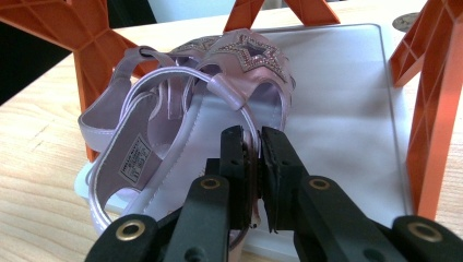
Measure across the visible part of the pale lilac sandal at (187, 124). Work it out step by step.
Physical span ≈ 12.9 cm
Edges: (89, 187), (287, 62)
Span in the image = sqrt((287 - 89)^2 + (187 - 62)^2) = 234 px
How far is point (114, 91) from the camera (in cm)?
17.4
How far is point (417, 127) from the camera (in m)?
0.125
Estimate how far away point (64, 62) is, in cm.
42.7
